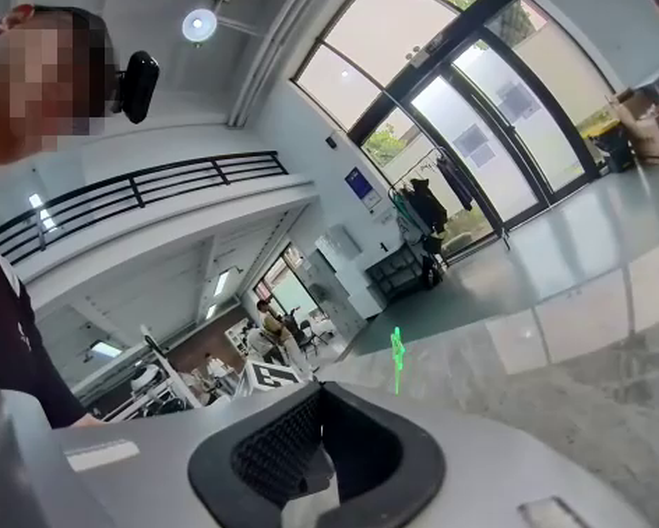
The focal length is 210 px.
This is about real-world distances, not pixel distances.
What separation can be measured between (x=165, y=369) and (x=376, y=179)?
3.545 metres

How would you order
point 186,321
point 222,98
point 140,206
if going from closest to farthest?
1. point 140,206
2. point 222,98
3. point 186,321

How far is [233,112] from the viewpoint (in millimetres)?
3465

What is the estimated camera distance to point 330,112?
3.245 metres

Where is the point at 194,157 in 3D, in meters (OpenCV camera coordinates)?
(-2.161, -1.763, 2.882)

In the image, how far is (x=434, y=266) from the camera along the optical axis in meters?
2.853

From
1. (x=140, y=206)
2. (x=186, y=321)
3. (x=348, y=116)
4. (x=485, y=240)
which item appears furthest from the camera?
(x=186, y=321)

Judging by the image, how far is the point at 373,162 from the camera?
3.222 metres

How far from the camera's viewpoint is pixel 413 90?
2.407m

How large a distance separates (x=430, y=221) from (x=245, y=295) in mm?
4971

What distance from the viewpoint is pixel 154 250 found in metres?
1.835

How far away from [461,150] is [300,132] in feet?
8.556

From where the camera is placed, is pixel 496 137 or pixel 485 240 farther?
pixel 485 240

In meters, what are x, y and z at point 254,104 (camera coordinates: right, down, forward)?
(-1.474, -3.248, 3.576)

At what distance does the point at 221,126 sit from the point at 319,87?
6.728 ft

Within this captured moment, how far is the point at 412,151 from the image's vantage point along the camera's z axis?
283.7cm

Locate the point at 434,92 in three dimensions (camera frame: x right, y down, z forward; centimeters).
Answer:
(144.9, -236.8, 230.4)

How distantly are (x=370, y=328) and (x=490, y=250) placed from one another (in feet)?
6.677

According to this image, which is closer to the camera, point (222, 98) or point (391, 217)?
point (391, 217)

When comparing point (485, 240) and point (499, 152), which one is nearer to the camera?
point (499, 152)

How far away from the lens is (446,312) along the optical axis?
1997 mm

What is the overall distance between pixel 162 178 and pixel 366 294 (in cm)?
349.5

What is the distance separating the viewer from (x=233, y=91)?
11.644 feet
